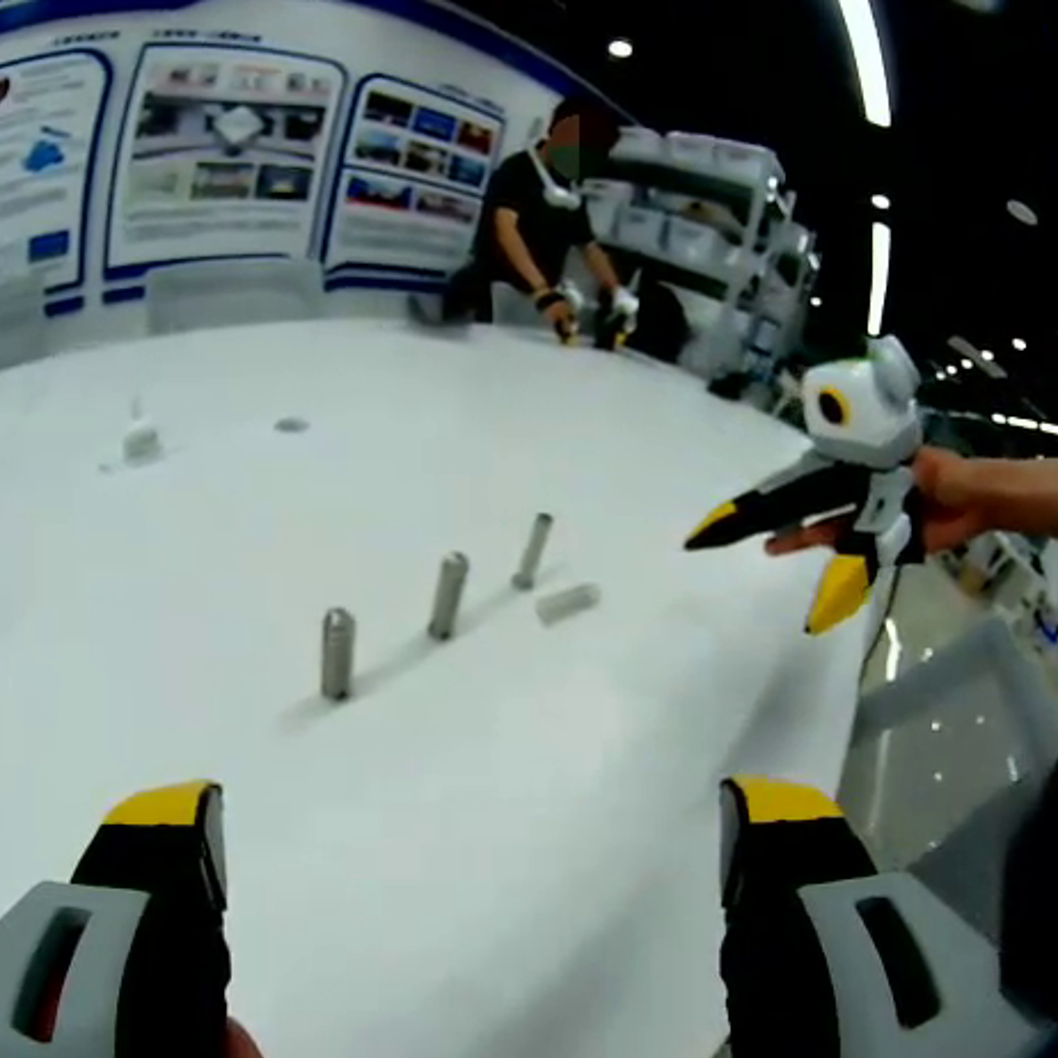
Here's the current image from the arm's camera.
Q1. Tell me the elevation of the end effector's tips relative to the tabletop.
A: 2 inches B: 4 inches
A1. B

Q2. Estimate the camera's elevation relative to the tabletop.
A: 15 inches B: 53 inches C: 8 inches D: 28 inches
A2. C

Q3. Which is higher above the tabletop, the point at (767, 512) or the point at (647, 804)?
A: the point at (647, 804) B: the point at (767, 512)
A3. B

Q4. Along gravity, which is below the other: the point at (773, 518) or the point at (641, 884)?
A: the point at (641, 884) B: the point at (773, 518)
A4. A

